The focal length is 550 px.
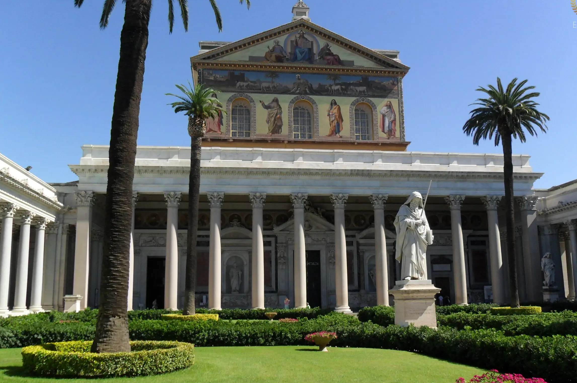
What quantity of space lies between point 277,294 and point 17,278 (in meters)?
18.3

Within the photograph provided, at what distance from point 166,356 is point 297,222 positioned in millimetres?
23095

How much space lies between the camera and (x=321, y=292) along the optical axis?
42908 mm

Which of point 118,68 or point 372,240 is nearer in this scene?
point 118,68

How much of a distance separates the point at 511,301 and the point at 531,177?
973cm

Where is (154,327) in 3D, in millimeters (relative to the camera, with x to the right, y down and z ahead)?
(-5064, 5126, 21001)

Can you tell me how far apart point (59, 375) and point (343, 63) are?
119 feet

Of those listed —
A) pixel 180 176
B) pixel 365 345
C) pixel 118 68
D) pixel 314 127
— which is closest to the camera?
pixel 118 68

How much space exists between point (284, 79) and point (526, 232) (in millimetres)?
21189

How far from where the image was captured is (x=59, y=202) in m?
37.3

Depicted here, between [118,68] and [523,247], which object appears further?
[523,247]

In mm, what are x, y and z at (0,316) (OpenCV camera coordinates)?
(-13929, 6035, 27043)

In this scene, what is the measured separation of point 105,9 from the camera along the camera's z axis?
820 inches

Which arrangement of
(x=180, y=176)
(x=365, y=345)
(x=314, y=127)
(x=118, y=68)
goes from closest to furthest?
(x=118, y=68) < (x=365, y=345) < (x=180, y=176) < (x=314, y=127)

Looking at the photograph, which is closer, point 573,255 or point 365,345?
point 365,345

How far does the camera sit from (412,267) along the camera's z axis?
62.2 ft

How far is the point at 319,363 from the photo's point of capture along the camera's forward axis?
14.3 meters

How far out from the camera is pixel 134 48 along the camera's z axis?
613 inches

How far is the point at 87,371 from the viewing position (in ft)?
40.2

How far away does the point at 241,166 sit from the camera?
3557 centimetres

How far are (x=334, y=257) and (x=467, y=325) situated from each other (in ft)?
67.7

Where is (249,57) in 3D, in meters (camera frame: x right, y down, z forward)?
(-3.09, -10.61, 43.62)

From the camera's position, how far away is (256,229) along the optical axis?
3542cm
